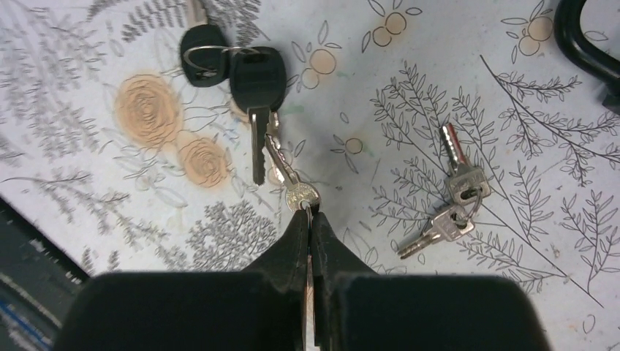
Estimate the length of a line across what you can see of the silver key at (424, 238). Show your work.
Real span: about 3.9 cm
Edges: (398, 254), (466, 214)
Span in the image = sqrt((466 - 398)^2 + (254 - 214)^2) = 79 px
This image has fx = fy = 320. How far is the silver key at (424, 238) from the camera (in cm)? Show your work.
Depth = focal length * real span / span in the image = 320 * 3.9 / 79 = 15.8 cm
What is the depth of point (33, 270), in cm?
20.9
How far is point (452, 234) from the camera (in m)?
0.16
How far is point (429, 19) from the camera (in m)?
0.14
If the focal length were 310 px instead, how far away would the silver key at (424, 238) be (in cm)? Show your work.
Depth = focal length * real span / span in the image = 310 * 3.9 / 79 = 15.3 cm
